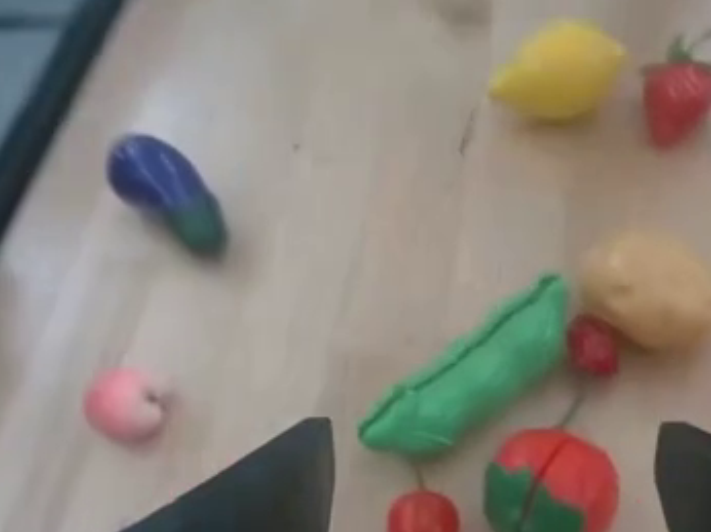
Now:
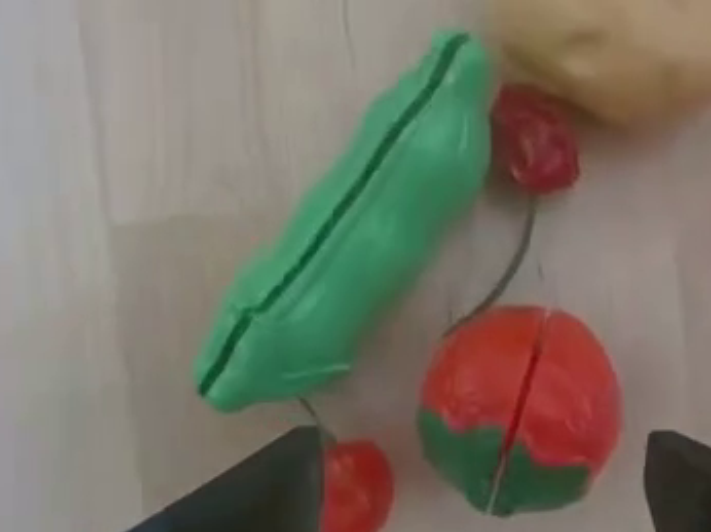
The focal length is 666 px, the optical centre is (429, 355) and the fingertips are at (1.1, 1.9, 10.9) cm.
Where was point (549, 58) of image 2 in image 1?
[603, 299]
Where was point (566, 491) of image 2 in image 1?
out of view
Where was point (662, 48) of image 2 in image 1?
[668, 300]
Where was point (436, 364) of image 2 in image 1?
[504, 444]
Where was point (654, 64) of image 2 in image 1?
[658, 307]
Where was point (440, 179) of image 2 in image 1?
[528, 347]
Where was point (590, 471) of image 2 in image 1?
[592, 530]
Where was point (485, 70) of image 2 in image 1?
[566, 297]
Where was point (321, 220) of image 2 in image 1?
[458, 353]
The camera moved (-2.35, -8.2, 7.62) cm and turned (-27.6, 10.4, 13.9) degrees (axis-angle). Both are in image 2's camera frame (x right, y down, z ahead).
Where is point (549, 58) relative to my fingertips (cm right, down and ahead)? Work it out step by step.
Same point in image 1: (603, 299)
Lens distortion: small
Corrected for the turn = (603, 299) rotated by (27.6, -10.4, -13.9) degrees = (433, -92)
Disparity in y = -92 - 58 = -150 px
Pixels from centre = -92 - 355 = -447 px
Depth = (focal length * move down - pixels from centre * move ahead) / disparity = (666 * (-8.2) - (-447) * 7.62) / (-150) = (-5461.2 - (-3406.14)) / (-150) = -2055.06 / (-150) = 13.7 cm
Right of the camera = (x - centre x) * depth / focal length = (549 - 429) * 13.7 / 666 = 2.5 cm
Down from the camera = (y - centre y) * depth / focal length = (58 - 355) * 13.7 / 666 = -6.1 cm
From the fingertips = (right, down, depth) - fingertips = (2.5, -6.1, 13.7) - (1.1, 1.9, 10.9) = (1.4, -8.0, 2.8) cm
Between the fingers? no
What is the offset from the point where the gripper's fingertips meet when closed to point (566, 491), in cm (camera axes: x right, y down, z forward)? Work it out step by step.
Same point in image 1: out of view, so can't triangulate
Estimated depth: about 13.4 cm
Right of the camera = (x - centre x) * depth / focal length = (566 - 429) * 13.4 / 666 = 2.8 cm
Down from the camera = (y - centre y) * depth / focal length = (491 - 355) * 13.4 / 666 = 2.7 cm
From the fingertips = (right, down, depth) - fingertips = (2.8, 2.7, 13.4) - (1.1, 1.9, 10.9) = (1.7, 0.8, 2.5) cm
Between the fingers? no
